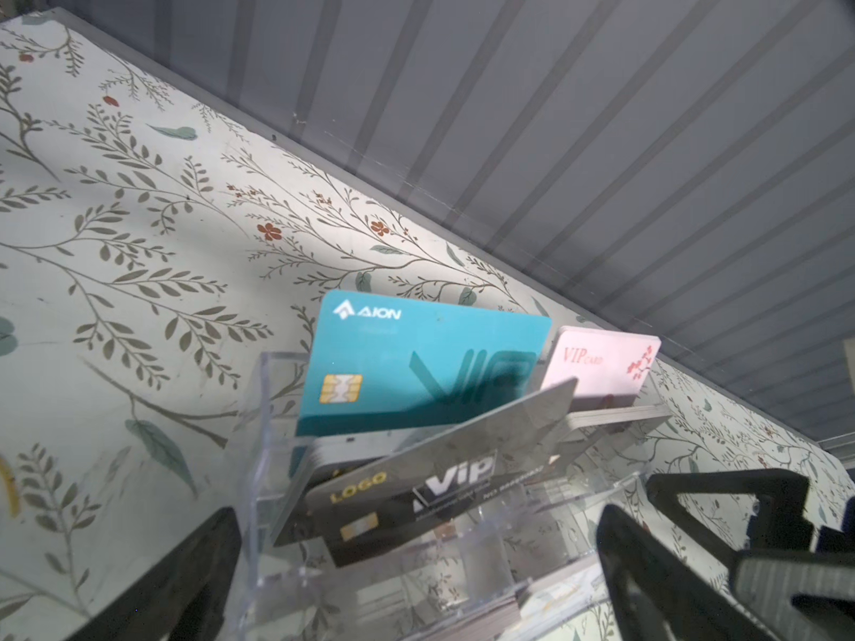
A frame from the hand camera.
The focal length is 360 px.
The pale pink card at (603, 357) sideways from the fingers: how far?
88 millimetres to the right.
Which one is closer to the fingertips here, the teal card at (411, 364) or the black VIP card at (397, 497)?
The black VIP card.
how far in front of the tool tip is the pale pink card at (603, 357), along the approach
Roughly 79 millimetres.
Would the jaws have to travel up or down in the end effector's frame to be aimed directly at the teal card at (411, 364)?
Up.
